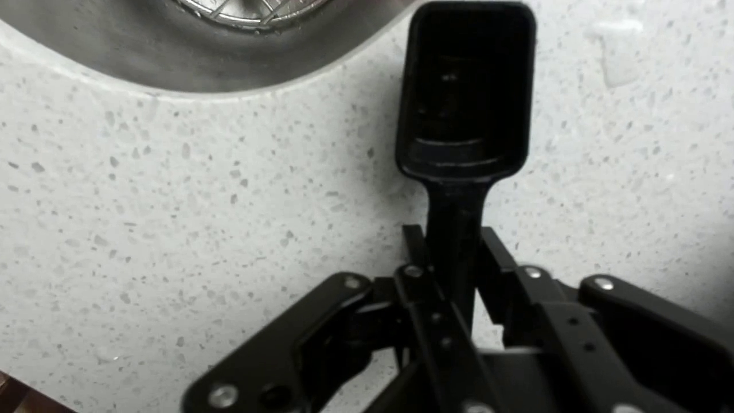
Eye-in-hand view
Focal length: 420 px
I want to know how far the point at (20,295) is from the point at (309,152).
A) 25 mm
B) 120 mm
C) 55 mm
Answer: B
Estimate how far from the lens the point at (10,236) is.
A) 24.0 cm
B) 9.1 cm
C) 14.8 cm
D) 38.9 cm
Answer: C
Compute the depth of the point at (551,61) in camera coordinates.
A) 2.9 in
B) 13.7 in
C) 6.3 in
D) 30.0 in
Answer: C
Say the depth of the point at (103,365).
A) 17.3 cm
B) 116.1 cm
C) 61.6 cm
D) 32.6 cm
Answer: A
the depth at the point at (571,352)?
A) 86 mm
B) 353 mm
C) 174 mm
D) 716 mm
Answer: A
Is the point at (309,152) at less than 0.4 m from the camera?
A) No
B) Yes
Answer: B
